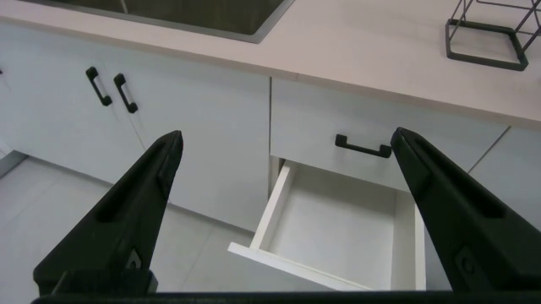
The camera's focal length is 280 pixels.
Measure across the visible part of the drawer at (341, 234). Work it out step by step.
Real span ≈ 32.4 cm
Endpoints: (264, 213), (423, 257)
Span in the image = √((423 − 264)² + (257 − 213)²) = 165 px
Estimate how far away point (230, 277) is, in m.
0.929
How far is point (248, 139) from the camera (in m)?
0.615
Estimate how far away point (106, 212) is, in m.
0.081
